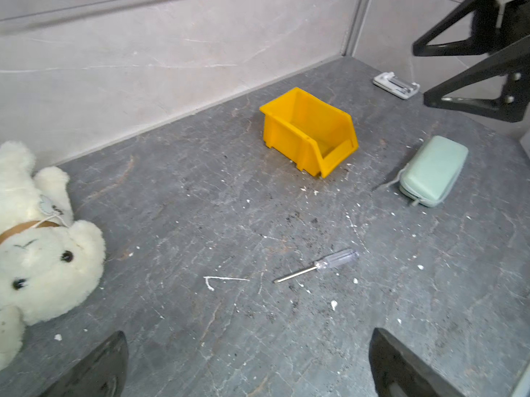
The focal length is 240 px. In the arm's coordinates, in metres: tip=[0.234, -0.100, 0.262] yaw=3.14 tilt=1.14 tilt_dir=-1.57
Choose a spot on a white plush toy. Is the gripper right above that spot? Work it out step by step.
White plush toy: at (6, 213)
Going straight down, the gripper lands at: (250, 395)
Error right in the picture ~ -0.315 m
Error up in the picture ~ 0.175 m
Picture right, in the arm's axes = (cos(yaw), sin(yaw)) = (cos(3.14), sin(3.14)) = (-1.000, 0.002)
Picture up, in the arm's axes = (-sin(yaw), cos(yaw)) = (-0.002, -1.000)
Move = error right * picture right + error up * picture up = -0.315 * (-1.000, 0.002) + 0.175 * (-0.002, -1.000) = (0.315, -0.176) m
Target = tip + move = (0.234, -0.100) + (0.315, -0.176) = (0.549, -0.276) m
Distance to move = sqrt(0.315**2 + (-0.176)**2) = 0.361 m
Lined up (within 0.02 m)? 0.361 >= 0.02, so no
